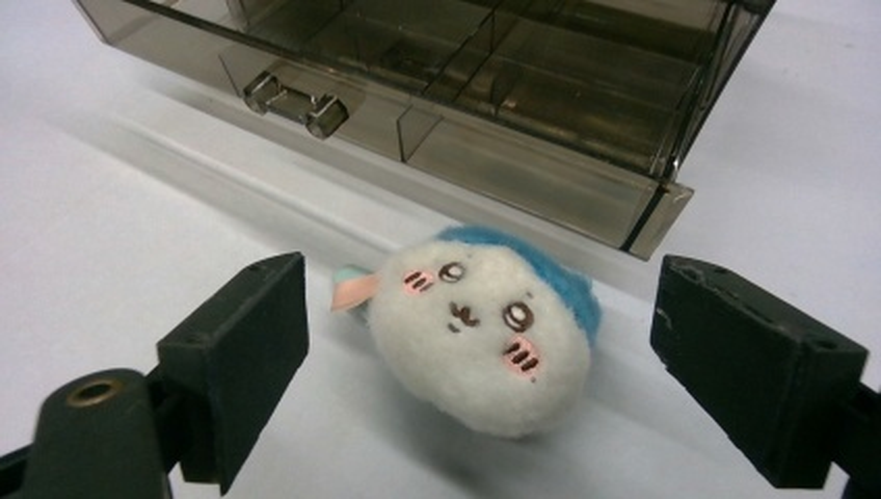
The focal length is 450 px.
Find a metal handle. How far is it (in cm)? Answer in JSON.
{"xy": [294, 102], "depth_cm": 14.1}
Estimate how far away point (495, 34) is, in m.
0.172
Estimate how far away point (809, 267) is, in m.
0.163
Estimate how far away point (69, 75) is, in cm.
22.9
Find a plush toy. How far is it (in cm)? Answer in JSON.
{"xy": [489, 337], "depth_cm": 10.7}
